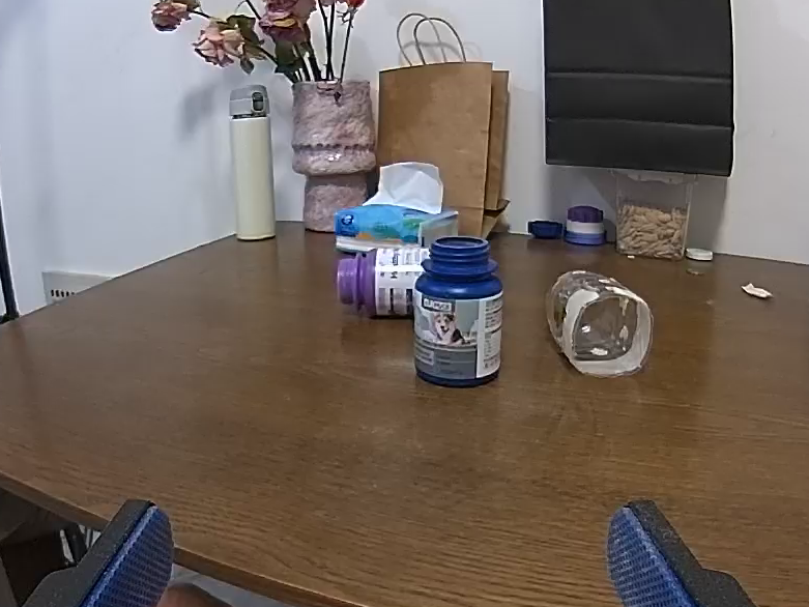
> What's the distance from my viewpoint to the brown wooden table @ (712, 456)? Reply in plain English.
The depth of the brown wooden table is 343 mm.
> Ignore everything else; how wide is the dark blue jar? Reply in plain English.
The dark blue jar measures 61 mm across.
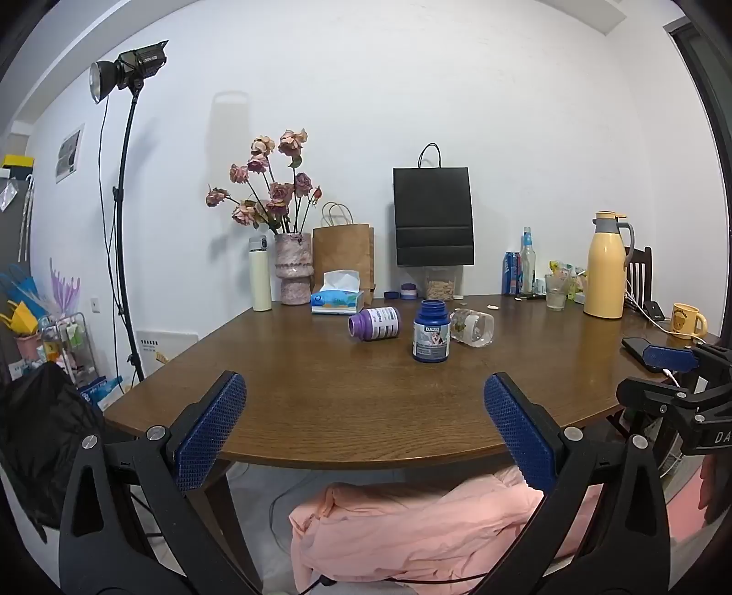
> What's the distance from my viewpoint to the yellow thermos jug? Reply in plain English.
The depth of the yellow thermos jug is 570 mm.
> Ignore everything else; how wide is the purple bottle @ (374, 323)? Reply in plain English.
The purple bottle @ (374, 323) measures 64 mm across.
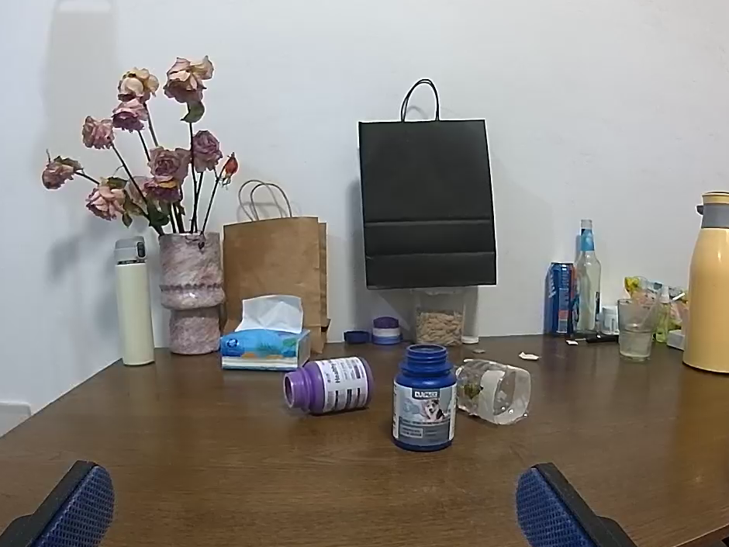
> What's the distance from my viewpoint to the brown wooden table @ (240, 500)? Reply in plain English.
The depth of the brown wooden table is 369 mm.
